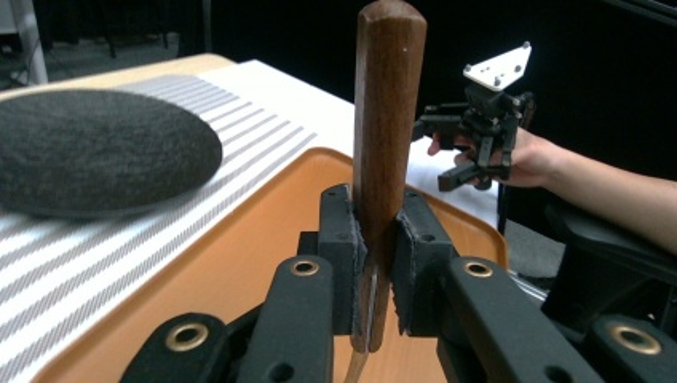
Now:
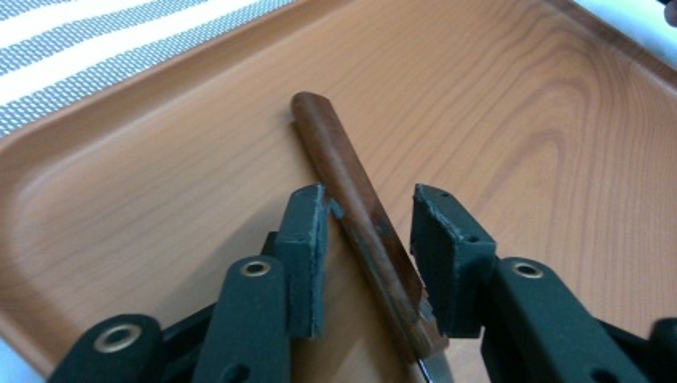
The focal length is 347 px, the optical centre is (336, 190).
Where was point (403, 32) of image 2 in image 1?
[276, 230]
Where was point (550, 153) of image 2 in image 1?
hidden
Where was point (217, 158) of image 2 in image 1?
hidden
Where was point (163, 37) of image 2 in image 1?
[123, 272]
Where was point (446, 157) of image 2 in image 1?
hidden
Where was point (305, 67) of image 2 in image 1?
[211, 273]
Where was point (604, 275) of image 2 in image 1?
[398, 369]
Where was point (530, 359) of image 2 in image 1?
on the gripper
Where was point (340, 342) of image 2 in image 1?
out of view
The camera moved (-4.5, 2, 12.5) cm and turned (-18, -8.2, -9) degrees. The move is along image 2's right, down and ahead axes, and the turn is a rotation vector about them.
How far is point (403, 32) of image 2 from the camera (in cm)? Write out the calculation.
Same point in image 1: (276, 230)
Lens distortion: small
Corrected for the turn = (276, 230) rotated by (18, 8.2, 9) degrees = (329, 114)
Disparity in y = 114 − 32 = 82 px
Pixels from centre = 114 − 190 = -76 px
Depth = (focal length × move down − pixels from centre × move ahead) / disparity = (347 × 2 − (-76) × 12.5) / 82 = (694 − (-950)) / 82 = 1644 / 82 = 20.0 cm
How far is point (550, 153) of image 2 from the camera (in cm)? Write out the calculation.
Same point in image 1: hidden, so can't triangulate
Depth ≈ 17.7 cm
